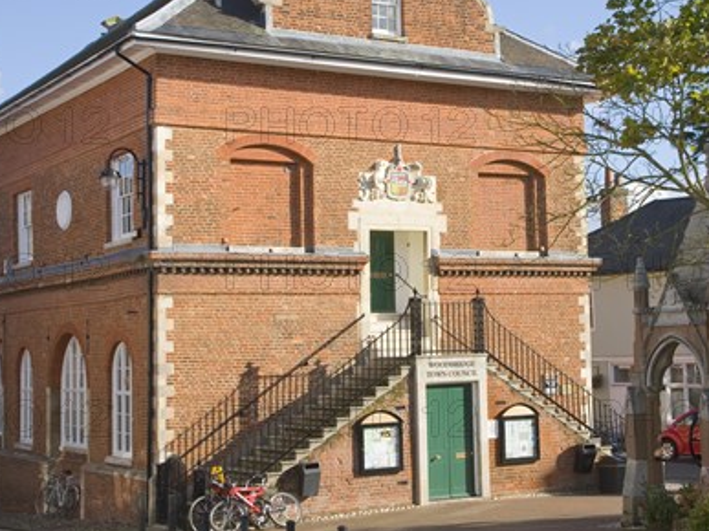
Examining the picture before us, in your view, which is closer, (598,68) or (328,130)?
(598,68)

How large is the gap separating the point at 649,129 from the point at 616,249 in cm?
235

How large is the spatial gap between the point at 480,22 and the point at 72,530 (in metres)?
13.3

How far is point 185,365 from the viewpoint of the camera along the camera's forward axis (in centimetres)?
2250

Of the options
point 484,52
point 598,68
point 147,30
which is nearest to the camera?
point 598,68

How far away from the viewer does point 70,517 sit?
2510cm

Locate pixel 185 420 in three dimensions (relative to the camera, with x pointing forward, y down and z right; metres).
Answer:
(22.47, 2.79, -3.04)

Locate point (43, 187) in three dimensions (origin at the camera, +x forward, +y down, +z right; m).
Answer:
(28.23, -1.78, -7.08)

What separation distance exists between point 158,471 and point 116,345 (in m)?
3.38

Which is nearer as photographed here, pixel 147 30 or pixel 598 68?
pixel 598 68

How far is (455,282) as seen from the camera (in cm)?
2550

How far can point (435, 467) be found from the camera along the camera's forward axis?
77.1ft

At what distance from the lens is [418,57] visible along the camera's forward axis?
82.5 feet

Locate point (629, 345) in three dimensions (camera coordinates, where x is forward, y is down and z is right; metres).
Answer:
(42.91, 2.80, 9.64)

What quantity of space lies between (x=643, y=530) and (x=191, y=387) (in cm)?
870

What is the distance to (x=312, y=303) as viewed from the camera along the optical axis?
24.0 metres

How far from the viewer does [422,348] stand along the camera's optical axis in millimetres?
23814

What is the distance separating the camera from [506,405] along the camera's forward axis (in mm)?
24432

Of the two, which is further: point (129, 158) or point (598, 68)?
point (129, 158)

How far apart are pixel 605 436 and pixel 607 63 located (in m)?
14.7

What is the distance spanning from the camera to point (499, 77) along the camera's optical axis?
25527 millimetres

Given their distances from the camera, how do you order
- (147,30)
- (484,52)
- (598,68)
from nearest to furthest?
1. (598,68)
2. (147,30)
3. (484,52)

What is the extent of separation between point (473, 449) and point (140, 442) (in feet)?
20.9
